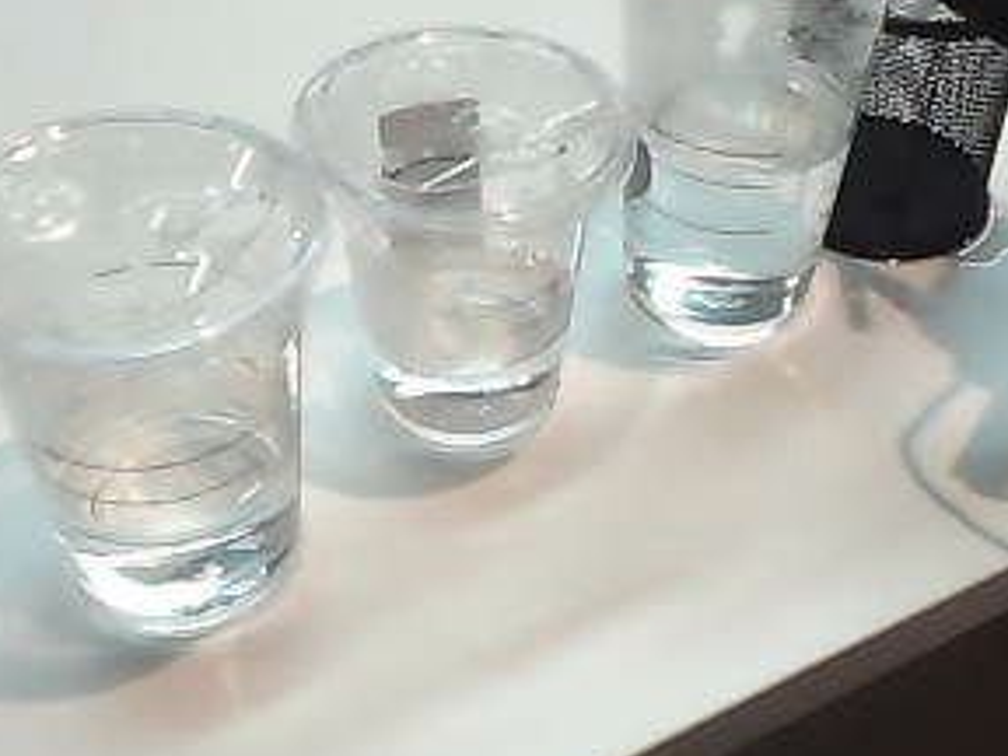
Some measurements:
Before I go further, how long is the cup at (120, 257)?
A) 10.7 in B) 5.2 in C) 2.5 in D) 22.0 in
B
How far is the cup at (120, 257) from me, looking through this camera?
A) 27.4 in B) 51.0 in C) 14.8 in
C
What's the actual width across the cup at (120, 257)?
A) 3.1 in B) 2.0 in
A
